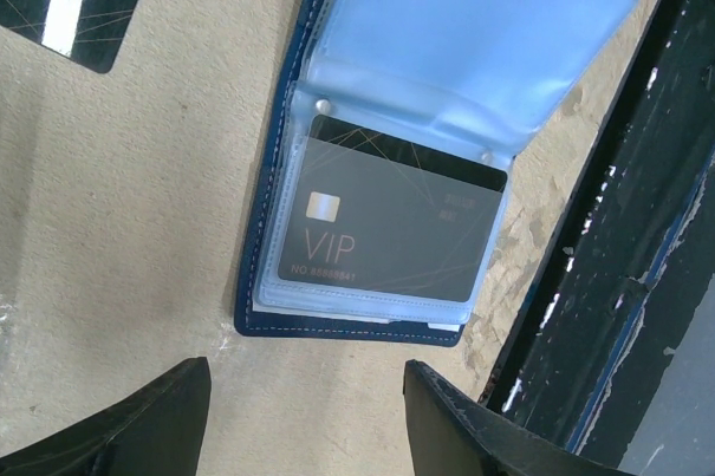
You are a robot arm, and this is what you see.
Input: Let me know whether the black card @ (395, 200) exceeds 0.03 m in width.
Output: Yes
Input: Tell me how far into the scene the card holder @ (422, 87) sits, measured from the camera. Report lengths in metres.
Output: 0.168 m
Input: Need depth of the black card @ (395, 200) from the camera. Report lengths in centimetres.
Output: 17.7 cm
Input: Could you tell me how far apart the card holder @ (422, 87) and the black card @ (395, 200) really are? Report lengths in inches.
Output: 1.5 in
